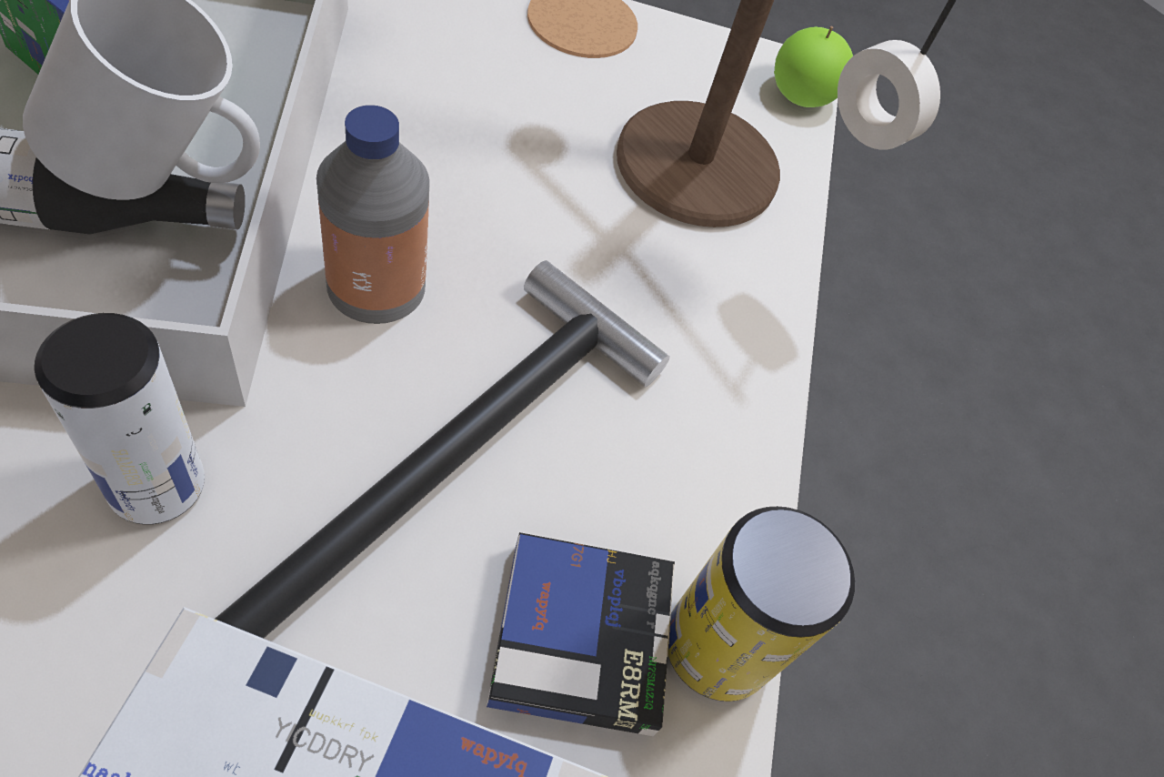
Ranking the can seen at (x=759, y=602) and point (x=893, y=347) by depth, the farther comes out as point (x=893, y=347).
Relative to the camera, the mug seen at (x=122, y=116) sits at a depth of 511 millimeters.
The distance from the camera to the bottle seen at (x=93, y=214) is 590 millimeters.
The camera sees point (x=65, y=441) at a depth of 545 millimeters.
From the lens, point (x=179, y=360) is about 536 millimeters away.
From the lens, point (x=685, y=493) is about 595 millimeters away.
